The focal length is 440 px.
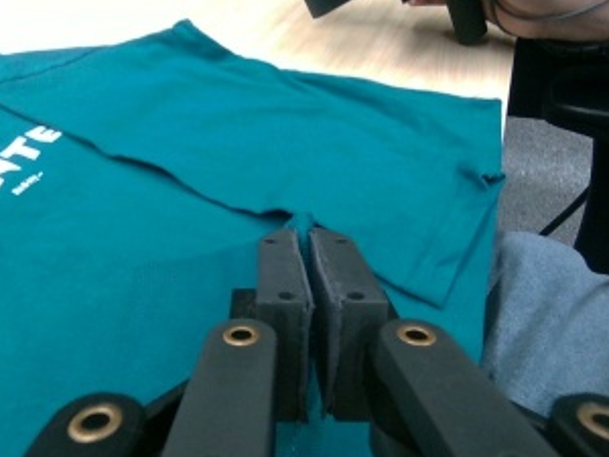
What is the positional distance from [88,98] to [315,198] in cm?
18.5

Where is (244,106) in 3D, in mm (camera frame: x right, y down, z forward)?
(-42, -84, 302)

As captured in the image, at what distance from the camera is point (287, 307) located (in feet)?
0.255

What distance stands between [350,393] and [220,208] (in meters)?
0.171

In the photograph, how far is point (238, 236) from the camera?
8.87 inches

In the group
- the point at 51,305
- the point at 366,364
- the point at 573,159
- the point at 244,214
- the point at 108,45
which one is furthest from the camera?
the point at 573,159

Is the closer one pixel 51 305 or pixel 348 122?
pixel 51 305

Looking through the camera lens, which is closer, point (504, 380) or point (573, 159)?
point (504, 380)

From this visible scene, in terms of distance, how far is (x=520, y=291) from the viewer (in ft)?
0.938

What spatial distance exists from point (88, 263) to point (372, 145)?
0.580ft

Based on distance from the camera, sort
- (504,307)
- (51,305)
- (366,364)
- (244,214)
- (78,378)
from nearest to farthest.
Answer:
1. (366,364)
2. (78,378)
3. (51,305)
4. (244,214)
5. (504,307)

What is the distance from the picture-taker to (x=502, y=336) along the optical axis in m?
0.268

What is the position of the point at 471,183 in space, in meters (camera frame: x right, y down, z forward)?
(0.091, -0.024, 0.251)

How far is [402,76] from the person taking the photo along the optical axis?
342mm

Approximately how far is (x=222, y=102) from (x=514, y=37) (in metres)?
0.254

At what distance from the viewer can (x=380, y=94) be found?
309 mm

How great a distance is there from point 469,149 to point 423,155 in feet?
0.092

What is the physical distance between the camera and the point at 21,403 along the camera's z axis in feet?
0.528

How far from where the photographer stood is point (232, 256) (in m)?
0.216

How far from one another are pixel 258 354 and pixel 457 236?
0.588ft

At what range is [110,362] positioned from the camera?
17.5 centimetres

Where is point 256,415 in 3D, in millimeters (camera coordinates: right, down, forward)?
(-6, 23, 54)

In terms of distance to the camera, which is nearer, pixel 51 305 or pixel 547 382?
pixel 51 305
